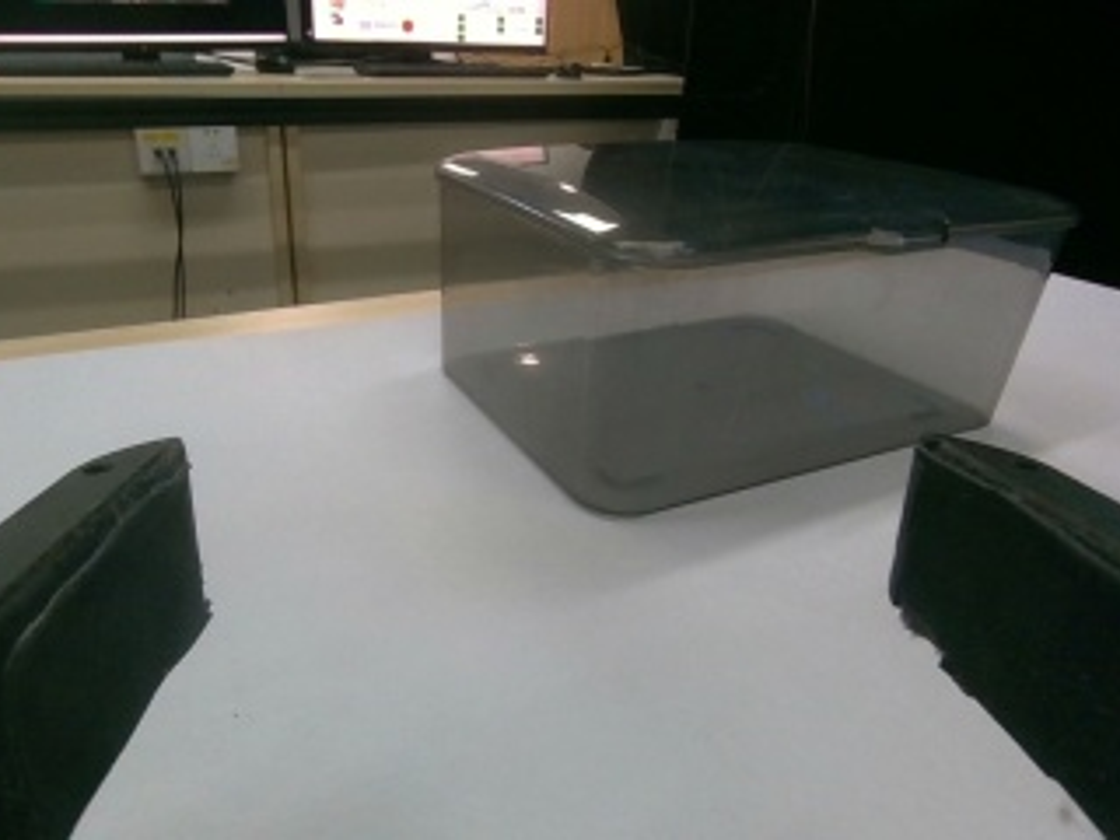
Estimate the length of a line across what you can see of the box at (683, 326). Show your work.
Physical size ≈ 25.7 cm
Edge pixels: (441, 335), (1032, 314)
Apparent size = √((1032 - 441)² + (335 - 314)²) = 591 px
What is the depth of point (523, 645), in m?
0.219
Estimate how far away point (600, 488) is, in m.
0.273
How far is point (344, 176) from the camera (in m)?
1.520
